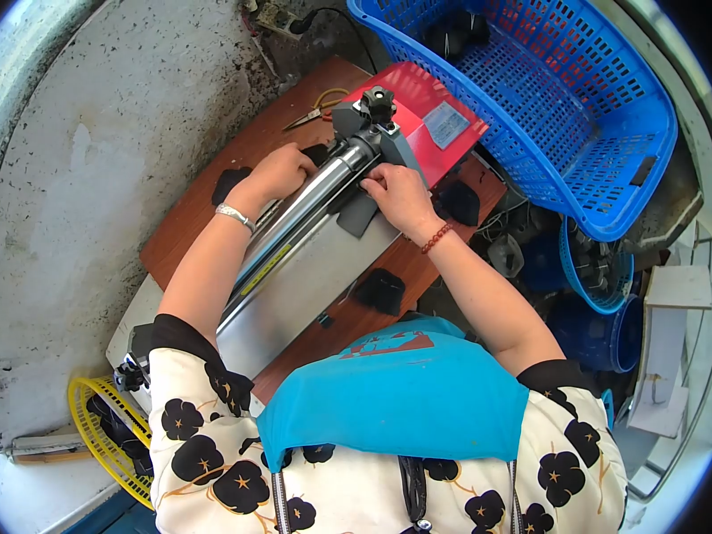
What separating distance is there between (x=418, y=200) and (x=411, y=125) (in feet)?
0.430

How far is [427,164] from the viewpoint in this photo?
39.8 cm

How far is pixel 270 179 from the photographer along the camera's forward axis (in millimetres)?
320

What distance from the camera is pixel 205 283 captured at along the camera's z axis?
0.928ft

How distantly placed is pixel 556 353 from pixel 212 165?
2.640 ft

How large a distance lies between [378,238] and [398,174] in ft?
0.412

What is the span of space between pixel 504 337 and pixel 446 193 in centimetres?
40.4

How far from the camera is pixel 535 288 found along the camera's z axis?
1421 millimetres

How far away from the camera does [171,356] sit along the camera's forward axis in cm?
21.0

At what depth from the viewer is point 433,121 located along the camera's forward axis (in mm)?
426

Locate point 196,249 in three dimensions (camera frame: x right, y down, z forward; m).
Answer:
(-0.186, -0.021, 0.280)

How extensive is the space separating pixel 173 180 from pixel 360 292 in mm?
556

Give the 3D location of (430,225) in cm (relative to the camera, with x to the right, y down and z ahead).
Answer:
(9.2, -5.1, 32.4)

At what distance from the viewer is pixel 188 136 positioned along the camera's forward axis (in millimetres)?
512

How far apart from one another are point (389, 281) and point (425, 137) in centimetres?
31.2

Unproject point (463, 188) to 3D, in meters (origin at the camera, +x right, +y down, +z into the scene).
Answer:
(0.258, -0.185, 0.596)

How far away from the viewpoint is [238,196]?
315 mm

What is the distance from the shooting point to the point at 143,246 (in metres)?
0.614
